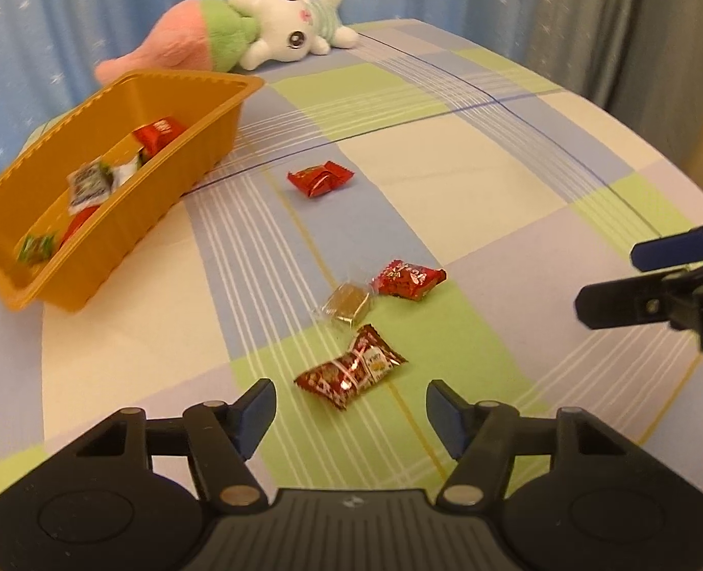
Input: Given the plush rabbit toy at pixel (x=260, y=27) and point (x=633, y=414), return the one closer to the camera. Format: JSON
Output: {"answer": "point (x=633, y=414)"}
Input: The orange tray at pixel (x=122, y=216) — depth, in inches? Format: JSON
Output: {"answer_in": 9}
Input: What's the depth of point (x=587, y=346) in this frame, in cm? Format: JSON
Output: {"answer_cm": 21}
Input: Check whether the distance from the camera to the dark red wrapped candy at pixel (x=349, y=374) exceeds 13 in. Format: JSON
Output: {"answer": false}
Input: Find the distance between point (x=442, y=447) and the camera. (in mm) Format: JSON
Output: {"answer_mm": 178}
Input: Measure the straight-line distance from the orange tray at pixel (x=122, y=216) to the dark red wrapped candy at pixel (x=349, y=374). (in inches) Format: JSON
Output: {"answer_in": 8}
